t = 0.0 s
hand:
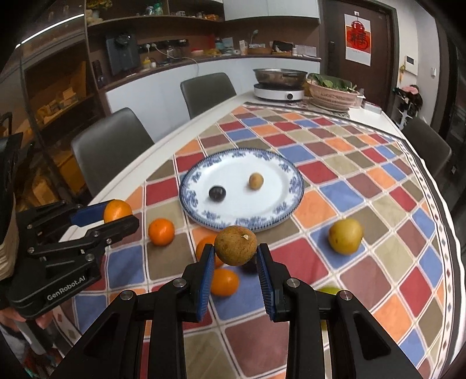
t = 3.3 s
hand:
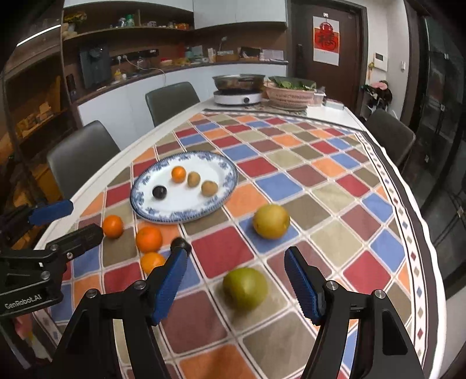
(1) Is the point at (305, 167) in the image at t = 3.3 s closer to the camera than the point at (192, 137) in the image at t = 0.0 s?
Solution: Yes
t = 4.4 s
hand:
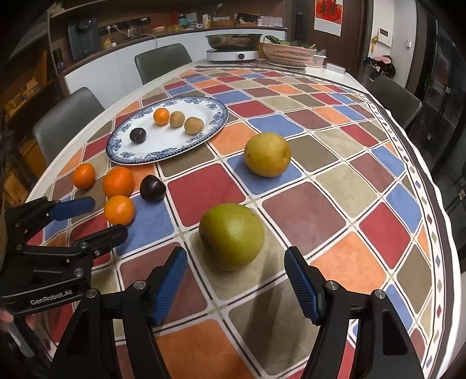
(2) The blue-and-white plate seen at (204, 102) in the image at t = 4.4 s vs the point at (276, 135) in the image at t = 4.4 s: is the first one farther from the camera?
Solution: Yes
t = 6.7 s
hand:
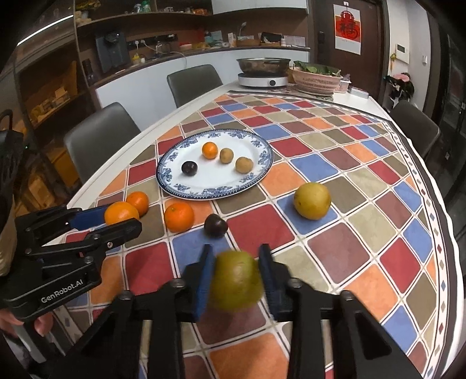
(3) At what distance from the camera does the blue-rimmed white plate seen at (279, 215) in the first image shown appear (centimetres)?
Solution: Approx. 25.3 cm
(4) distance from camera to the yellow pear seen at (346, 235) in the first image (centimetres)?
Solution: Approx. 18.7 cm
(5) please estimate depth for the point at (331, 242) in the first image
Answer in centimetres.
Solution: Approx. 20.4 cm
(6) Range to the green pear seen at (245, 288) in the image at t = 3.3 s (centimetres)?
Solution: Approx. 15.7 cm
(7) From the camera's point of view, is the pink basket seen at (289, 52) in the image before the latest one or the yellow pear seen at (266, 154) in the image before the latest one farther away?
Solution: The pink basket
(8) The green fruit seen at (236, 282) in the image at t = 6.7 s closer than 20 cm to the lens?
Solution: Yes
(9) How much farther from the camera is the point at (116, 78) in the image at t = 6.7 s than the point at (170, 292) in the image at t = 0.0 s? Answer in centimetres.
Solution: 60.6 cm
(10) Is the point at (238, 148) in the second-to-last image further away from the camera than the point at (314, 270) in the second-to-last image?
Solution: Yes
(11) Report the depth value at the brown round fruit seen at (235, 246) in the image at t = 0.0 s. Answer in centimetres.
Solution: Approx. 10.6 cm
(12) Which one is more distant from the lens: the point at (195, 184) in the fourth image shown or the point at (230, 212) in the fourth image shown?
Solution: The point at (195, 184) in the fourth image shown
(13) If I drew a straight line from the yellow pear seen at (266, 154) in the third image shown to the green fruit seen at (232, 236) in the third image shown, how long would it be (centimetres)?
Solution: Approx. 9.4 cm
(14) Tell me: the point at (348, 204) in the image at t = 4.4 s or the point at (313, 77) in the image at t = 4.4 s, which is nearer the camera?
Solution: The point at (348, 204) in the image at t = 4.4 s
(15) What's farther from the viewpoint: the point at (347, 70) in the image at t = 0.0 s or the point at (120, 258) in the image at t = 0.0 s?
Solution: The point at (347, 70) in the image at t = 0.0 s
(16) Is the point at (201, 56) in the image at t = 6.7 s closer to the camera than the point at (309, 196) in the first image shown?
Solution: No
